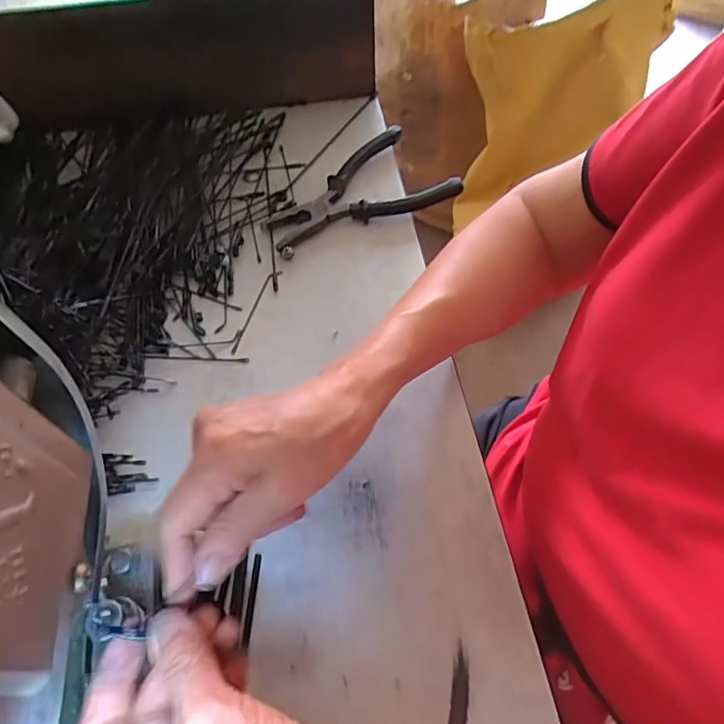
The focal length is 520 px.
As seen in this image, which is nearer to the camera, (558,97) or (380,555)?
(380,555)

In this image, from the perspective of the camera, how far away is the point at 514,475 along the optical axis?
16.11 inches

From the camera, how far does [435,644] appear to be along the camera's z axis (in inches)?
11.60

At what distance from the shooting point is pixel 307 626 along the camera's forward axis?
301 millimetres

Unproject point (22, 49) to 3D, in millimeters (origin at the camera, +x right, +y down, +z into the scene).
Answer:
(-332, -305, 511)

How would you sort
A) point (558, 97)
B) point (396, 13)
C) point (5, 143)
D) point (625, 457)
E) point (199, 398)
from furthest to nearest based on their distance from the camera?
point (396, 13)
point (558, 97)
point (5, 143)
point (199, 398)
point (625, 457)

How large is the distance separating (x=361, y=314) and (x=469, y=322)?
111mm

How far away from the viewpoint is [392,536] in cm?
32.5

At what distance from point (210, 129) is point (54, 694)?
471 millimetres

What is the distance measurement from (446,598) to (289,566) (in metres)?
0.095

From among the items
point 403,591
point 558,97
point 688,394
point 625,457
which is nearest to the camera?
point 688,394

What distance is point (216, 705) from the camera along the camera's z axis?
0.193m

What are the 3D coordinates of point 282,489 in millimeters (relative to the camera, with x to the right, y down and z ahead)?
(-37, 60, 248)

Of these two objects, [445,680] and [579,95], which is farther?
[579,95]

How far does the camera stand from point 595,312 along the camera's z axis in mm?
296

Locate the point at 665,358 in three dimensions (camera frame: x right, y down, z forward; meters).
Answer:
(0.141, -0.002, 0.244)

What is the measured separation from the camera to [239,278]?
43.2 cm

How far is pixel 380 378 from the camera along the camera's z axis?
274 mm

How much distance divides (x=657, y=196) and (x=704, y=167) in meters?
0.024

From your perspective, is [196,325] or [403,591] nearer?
[403,591]

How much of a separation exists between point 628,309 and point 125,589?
0.988ft

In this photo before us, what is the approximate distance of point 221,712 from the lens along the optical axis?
191mm

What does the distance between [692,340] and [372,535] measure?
0.205 metres
